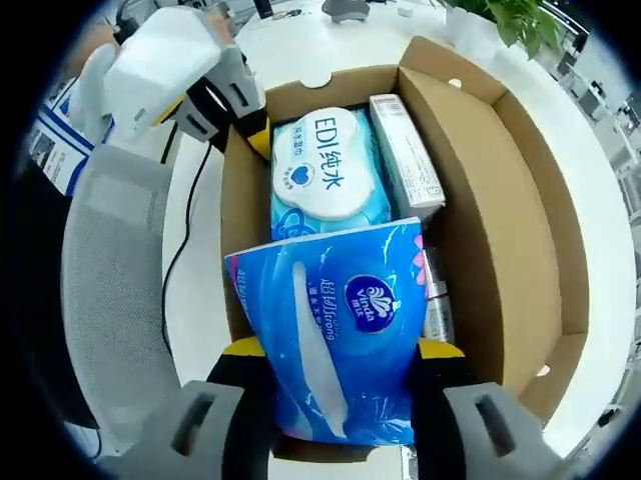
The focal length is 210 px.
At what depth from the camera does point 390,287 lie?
7.1cm

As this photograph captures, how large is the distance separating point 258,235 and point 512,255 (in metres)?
0.184

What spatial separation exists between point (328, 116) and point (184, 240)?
216 millimetres

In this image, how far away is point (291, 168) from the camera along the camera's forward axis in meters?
0.148

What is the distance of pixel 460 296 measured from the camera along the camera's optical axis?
0.428 feet

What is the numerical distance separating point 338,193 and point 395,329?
9.6cm

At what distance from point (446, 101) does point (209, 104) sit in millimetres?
192

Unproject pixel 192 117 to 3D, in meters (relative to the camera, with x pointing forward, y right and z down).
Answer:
(0.115, -0.115, -0.101)

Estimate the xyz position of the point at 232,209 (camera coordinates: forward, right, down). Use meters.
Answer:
(0.129, -0.071, -0.024)

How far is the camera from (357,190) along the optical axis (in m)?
0.137

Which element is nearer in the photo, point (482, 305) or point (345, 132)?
point (482, 305)

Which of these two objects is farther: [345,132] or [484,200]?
[345,132]

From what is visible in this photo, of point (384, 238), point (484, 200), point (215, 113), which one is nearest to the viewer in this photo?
point (384, 238)

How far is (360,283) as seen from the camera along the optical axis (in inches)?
2.79

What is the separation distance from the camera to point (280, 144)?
0.157 meters

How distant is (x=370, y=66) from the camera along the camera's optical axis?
0.132 meters

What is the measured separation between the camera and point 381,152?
0.528 ft

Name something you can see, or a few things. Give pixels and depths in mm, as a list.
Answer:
- narrow white carton (406, 155): 136 mm
- open brown cardboard shoe box (501, 200): 111 mm
- white lid (326, 165): 144 mm
